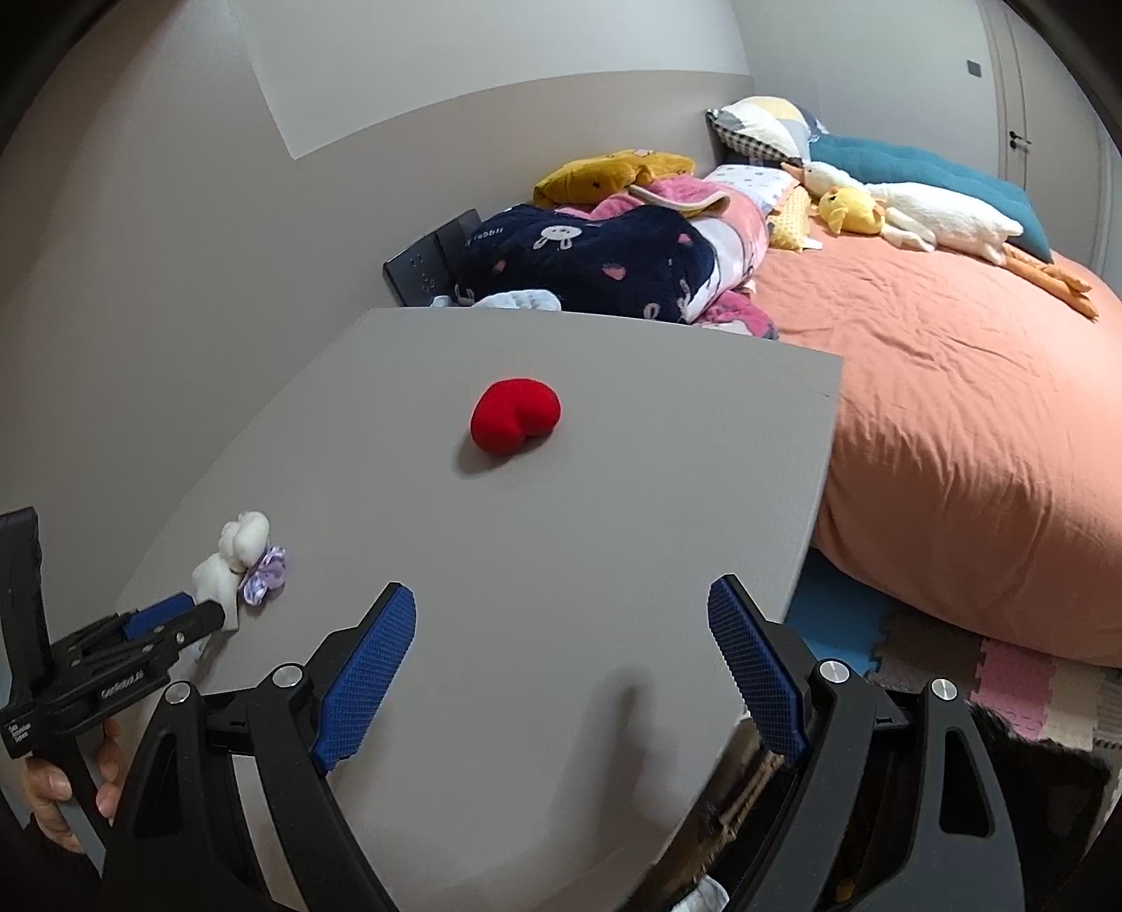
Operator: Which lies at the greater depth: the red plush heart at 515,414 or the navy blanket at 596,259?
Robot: the navy blanket
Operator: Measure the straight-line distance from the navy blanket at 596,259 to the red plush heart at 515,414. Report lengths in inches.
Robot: approx. 10.0 inches
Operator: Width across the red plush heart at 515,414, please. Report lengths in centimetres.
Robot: approx. 5.0 centimetres
